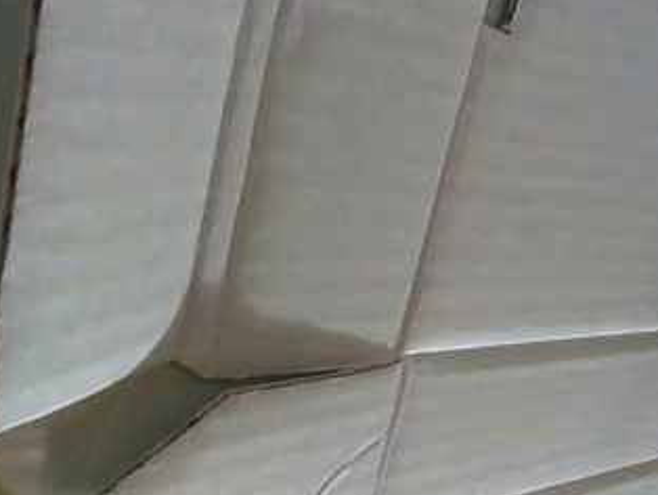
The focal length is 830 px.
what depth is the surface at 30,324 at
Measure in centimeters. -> Roughly 8.0 centimeters from the viewpoint.
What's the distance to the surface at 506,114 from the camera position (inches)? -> 4.5 inches from the camera.
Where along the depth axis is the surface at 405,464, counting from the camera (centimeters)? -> Close to 12.7 centimeters.
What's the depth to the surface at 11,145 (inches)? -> I'd estimate 2.9 inches.
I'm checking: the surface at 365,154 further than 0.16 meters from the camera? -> No
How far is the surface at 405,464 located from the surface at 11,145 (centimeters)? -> I get 7.9 centimeters.
